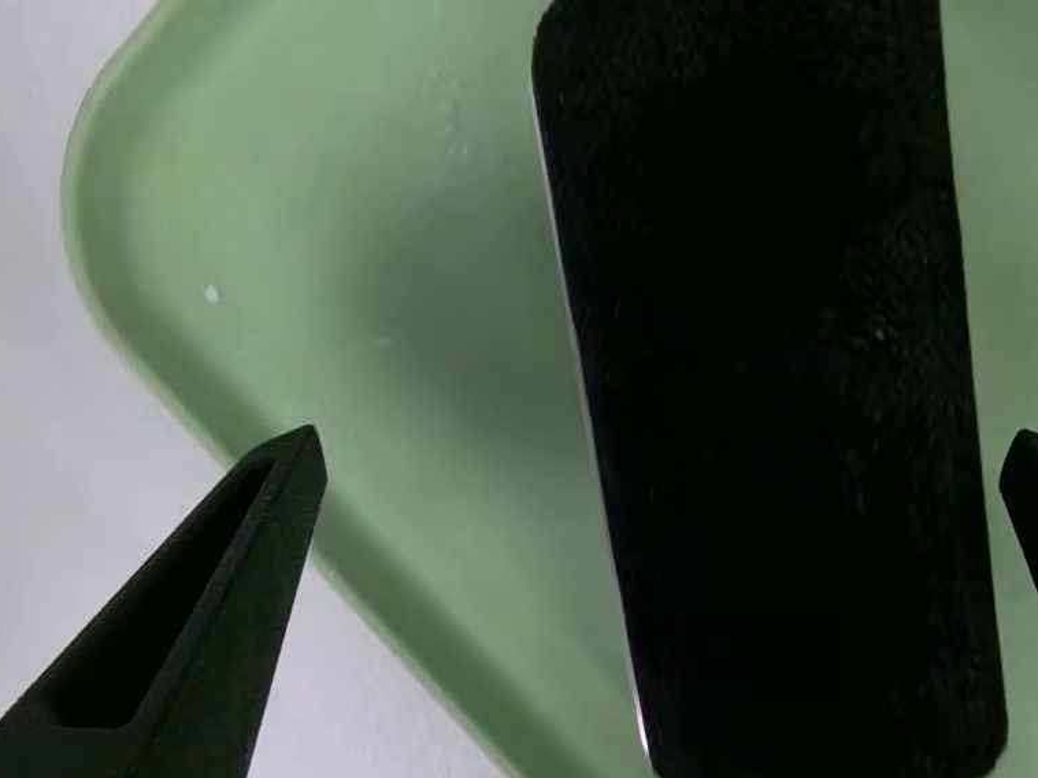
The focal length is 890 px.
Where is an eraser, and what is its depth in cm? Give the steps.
Pixel: (781, 411)
Opposite edges: (587, 415), (973, 377)
Size in the image = √((973 - 587)² + (415 - 377)²) = 388 px
Actual size ≈ 5.3 cm
Depth = focal length × actual size / size in the image = 890 × 5.3 / 388 = 12.2 cm
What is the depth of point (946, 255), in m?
0.12
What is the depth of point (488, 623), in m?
0.17
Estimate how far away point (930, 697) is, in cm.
12.8
